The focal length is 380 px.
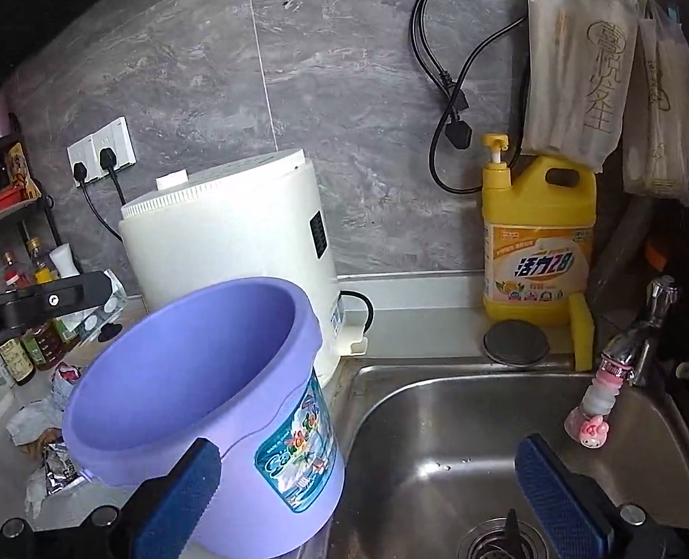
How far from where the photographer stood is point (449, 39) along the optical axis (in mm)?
384

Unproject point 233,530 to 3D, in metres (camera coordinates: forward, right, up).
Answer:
(0.195, -0.076, -0.159)

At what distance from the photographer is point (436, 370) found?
0.415m

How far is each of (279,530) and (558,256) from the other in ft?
1.334

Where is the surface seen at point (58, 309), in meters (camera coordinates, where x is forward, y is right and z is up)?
(0.146, -0.142, -0.009)

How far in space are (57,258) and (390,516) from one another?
74.2 centimetres

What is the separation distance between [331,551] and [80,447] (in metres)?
0.208

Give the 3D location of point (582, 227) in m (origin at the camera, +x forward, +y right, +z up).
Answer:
(0.376, 0.278, 0.071)

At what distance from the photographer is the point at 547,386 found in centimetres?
37.6

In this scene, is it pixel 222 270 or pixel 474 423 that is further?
pixel 474 423

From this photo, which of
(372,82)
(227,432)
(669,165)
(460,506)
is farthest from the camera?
(372,82)

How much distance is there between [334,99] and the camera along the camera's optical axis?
45.5 cm

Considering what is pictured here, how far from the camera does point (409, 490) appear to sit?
0.415 m

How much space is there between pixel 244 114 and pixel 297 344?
41.5 cm

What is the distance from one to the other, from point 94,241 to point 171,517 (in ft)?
2.477

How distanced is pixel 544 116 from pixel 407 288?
0.308 meters

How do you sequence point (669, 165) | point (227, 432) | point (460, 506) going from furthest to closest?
1. point (460, 506)
2. point (669, 165)
3. point (227, 432)

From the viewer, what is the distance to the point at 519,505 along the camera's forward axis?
37.3 centimetres

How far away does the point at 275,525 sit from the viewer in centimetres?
20.6

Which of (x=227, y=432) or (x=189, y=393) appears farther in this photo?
(x=189, y=393)

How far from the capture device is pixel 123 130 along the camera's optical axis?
0.517 m

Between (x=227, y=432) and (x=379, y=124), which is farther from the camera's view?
(x=379, y=124)

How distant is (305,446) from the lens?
0.214 metres
